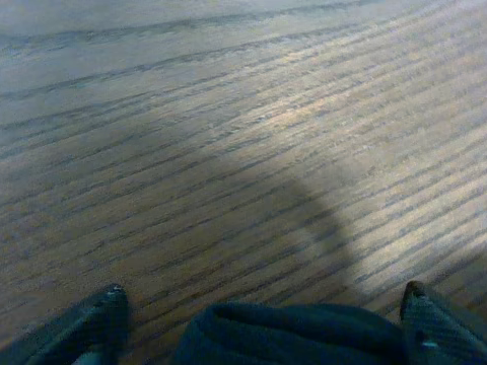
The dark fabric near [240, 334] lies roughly 0.012 metres from the fingertips.
